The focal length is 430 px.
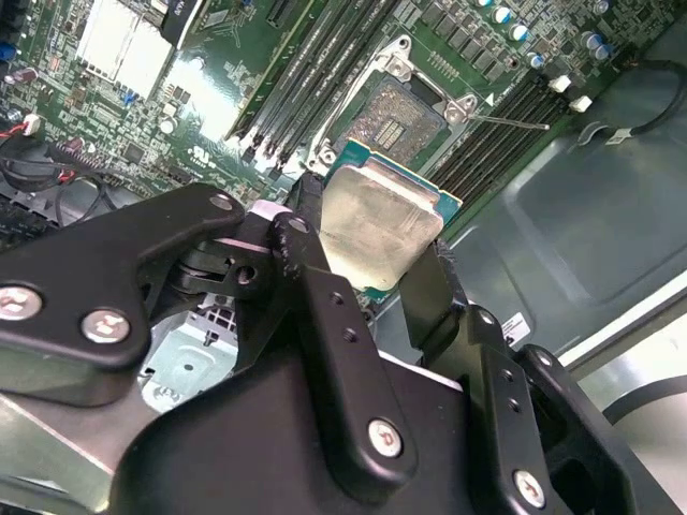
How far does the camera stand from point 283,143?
0.282 meters

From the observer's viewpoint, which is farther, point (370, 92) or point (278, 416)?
point (370, 92)

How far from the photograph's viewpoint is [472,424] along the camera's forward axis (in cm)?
8.2

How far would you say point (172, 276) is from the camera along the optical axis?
9.7 cm

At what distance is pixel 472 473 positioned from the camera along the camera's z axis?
0.071 metres

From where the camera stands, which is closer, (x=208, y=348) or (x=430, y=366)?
(x=430, y=366)

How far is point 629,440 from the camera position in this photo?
0.307 m

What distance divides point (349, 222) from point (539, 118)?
0.194m

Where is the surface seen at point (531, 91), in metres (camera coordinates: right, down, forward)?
(0.118, -0.102, 0.263)

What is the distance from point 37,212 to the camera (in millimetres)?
298

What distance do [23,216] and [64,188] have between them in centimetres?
5.7

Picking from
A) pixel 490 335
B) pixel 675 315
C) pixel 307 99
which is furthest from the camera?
pixel 307 99

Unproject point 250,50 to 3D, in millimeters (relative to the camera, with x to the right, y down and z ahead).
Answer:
(-54, -122, 252)

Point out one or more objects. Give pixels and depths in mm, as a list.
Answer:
- thin metal lever [522, 124]: 274 mm
- cpu [381, 225]: 145 mm

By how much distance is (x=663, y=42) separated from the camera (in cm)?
24.3

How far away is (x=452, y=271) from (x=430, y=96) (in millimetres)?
165

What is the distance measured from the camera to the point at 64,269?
64mm
